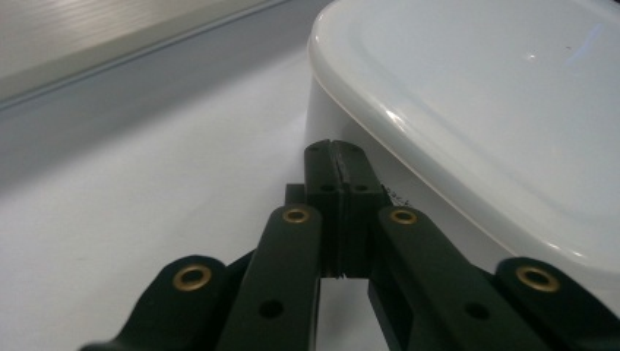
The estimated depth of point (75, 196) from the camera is 12.7 cm.
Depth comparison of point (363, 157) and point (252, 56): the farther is point (252, 56).
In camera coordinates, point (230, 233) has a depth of 12.7 cm.
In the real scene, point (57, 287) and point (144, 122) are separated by 7.6 cm, point to point.
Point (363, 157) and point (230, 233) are 6.1 cm apart.
